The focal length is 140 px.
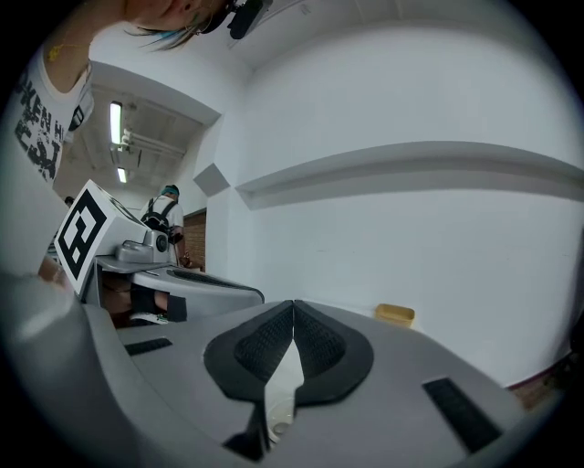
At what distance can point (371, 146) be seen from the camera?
48.7 cm

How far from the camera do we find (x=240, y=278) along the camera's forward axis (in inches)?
38.98

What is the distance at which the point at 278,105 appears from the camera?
0.81 metres

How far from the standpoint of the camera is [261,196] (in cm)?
104.2

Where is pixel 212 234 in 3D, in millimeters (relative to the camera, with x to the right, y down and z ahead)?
(-693, 21, 1065)

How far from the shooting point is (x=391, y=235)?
1.875 feet

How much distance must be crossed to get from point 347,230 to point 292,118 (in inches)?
30.17

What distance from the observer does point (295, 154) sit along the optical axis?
0.70 meters

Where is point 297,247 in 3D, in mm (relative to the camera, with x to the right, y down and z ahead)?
(17, 94, 844)

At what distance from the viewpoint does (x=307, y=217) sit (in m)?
0.82

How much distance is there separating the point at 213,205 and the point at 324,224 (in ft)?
3.10

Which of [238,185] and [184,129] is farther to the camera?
[184,129]

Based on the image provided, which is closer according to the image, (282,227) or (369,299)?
(369,299)

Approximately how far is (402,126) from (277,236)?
913mm

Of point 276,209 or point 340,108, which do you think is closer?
point 340,108

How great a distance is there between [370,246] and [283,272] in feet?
1.81

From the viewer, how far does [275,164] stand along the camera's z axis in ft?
2.52
